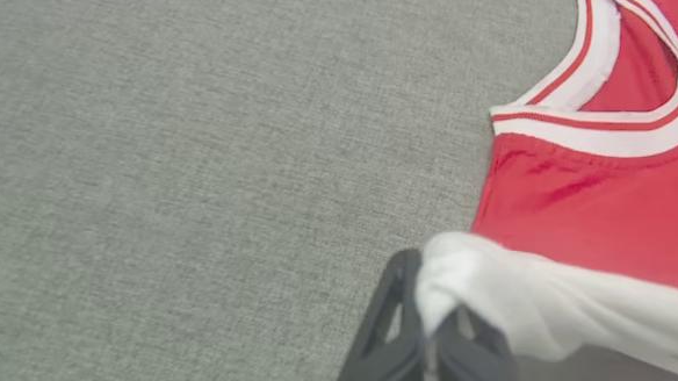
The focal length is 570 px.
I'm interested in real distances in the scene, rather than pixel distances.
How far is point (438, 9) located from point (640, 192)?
0.138m

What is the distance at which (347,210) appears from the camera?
0.692ft

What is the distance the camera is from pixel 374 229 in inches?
8.14

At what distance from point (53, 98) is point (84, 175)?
0.041 m

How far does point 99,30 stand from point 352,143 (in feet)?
0.387

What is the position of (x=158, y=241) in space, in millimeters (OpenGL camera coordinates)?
(-58, -17, -203)

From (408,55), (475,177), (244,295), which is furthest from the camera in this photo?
(408,55)

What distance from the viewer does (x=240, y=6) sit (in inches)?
10.94

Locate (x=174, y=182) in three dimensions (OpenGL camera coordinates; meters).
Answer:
(-0.056, 0.003, -0.216)

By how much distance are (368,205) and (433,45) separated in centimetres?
9.9

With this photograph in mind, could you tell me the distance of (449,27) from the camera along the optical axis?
0.280 m

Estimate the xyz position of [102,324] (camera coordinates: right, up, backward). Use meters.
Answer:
(-0.071, -0.041, -0.188)

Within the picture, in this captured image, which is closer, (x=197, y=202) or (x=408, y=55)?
(x=197, y=202)

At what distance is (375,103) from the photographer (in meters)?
0.243

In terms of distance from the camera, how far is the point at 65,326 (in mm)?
189

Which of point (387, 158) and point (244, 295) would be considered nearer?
point (244, 295)

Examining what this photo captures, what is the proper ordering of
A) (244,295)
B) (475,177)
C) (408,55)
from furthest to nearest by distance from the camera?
(408,55) → (475,177) → (244,295)

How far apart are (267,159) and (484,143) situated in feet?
0.286

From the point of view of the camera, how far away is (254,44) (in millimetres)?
262

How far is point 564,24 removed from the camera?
29.1 centimetres

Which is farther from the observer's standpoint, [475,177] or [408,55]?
[408,55]

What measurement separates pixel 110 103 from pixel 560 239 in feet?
0.581

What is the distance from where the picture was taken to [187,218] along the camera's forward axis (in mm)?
209
